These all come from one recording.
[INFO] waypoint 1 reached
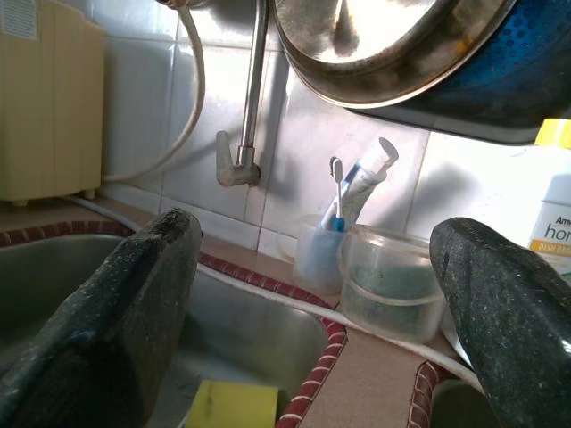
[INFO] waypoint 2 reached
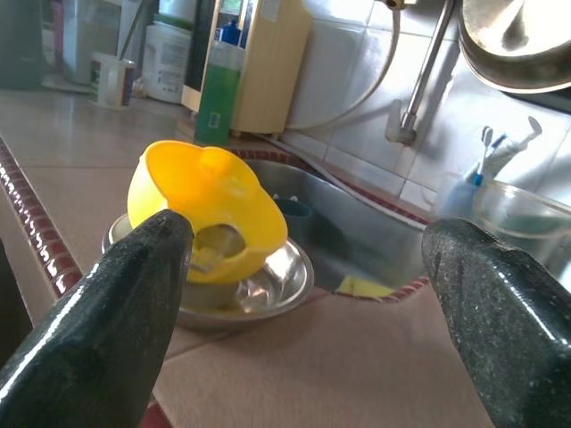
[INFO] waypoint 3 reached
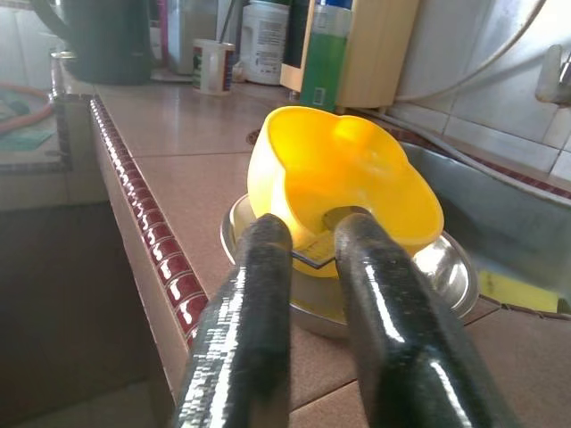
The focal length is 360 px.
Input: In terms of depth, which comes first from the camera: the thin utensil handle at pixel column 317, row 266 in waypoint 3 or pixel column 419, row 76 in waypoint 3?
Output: The thin utensil handle at pixel column 317, row 266 in waypoint 3
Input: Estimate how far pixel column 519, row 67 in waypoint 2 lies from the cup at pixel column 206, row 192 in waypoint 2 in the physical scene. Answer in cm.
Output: Approx. 46.3 cm
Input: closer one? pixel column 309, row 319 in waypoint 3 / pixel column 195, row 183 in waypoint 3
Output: Pixel column 309, row 319 in waypoint 3
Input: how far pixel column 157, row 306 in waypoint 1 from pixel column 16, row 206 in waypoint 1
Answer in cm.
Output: Approx. 58.6 cm
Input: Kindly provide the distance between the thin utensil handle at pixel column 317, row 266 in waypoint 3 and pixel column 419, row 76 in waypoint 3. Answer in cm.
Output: Approx. 69.2 cm
